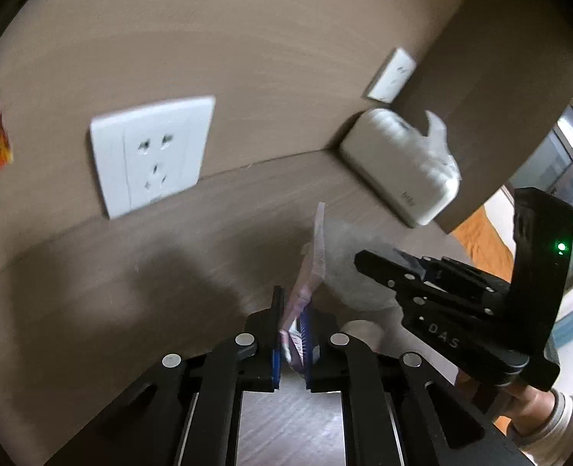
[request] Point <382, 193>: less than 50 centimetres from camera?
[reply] Yes.
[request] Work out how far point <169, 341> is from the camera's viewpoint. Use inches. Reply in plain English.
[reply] From the viewpoint of this photo, point <169, 341> is 4.8 inches away.
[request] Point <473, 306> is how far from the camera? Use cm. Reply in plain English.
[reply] From the lens, point <473, 306> is about 10.6 centimetres away.
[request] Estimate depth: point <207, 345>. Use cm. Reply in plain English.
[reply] Point <207, 345> sits 13.0 centimetres from the camera.
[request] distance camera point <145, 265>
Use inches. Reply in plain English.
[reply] The depth of point <145, 265> is 5.6 inches.
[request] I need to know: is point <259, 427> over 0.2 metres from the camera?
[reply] No.
